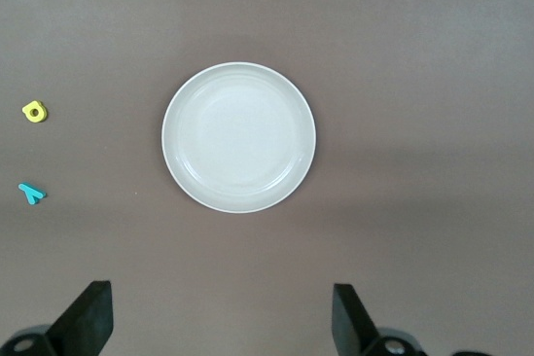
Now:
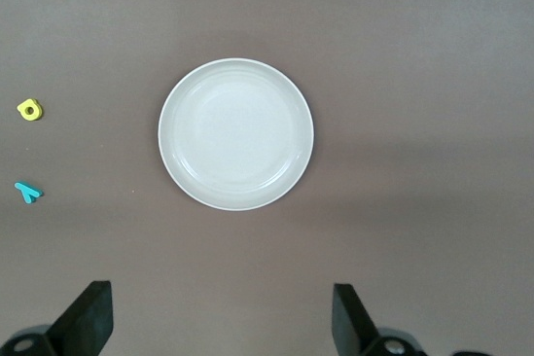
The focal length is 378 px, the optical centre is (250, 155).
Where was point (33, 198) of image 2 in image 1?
[37, 200]
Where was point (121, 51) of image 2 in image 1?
[125, 54]
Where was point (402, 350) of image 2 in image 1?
on the gripper
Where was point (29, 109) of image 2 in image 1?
[34, 111]
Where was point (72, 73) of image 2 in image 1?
[77, 76]
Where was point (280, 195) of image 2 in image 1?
[282, 197]
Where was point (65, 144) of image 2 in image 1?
[69, 146]
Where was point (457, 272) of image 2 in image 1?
[458, 276]
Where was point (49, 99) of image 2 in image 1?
[53, 101]
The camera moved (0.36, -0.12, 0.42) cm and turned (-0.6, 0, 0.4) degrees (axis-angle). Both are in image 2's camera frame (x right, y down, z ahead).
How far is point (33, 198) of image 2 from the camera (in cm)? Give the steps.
Same point in image 1: (37, 200)
Lens distortion: small
With the camera's turn undone = (37, 200) rotated by (0.6, 0, -0.4) degrees = (38, 197)
Shift in x = 38 - 33 = 5 px, too small to triangulate
Depth by eye ~ 51.6 cm
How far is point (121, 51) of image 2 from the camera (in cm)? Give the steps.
Same point in image 1: (125, 54)
Lens distortion: small
With the camera's turn undone = (125, 54) rotated by (0.6, 0, -0.4) degrees = (124, 51)
Shift in x = 124 - 121 = 3 px, too small to triangulate
Depth by eye ~ 47.7 cm
